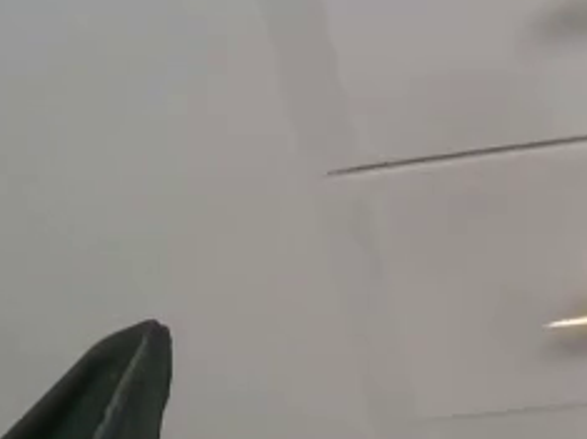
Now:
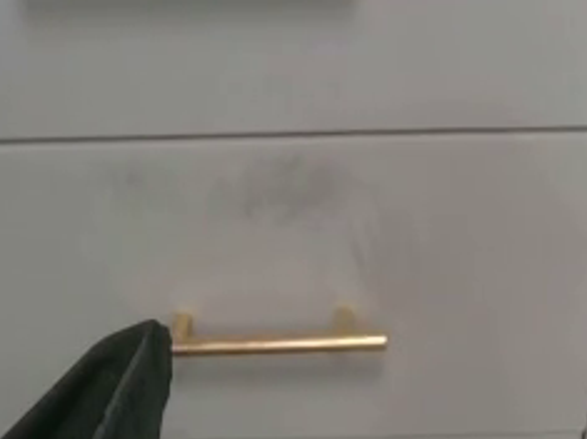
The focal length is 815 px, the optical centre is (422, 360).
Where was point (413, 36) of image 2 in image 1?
out of view
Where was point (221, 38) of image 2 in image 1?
out of view
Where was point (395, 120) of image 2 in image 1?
out of view
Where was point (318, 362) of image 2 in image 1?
out of view
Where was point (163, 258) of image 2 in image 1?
out of view
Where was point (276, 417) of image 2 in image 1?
out of view
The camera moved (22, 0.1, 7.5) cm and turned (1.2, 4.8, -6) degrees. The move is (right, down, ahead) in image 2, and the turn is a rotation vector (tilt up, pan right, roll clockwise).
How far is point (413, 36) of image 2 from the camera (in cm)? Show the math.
In image 1: out of view, so can't triangulate
Depth ≈ 36.4 cm
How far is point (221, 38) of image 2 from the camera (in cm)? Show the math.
In image 1: out of view, so can't triangulate
Depth ≈ 36.2 cm
